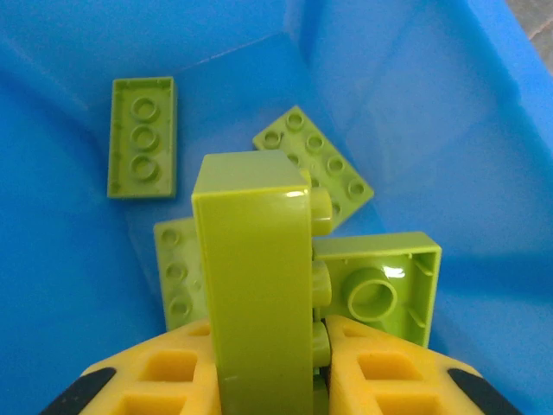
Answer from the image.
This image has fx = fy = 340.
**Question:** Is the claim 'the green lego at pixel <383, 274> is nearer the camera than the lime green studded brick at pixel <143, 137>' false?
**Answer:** no

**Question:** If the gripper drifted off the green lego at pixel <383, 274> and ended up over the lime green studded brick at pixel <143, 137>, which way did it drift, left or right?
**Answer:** left

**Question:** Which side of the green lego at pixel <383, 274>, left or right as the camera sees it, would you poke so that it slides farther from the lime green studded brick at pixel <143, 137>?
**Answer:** left

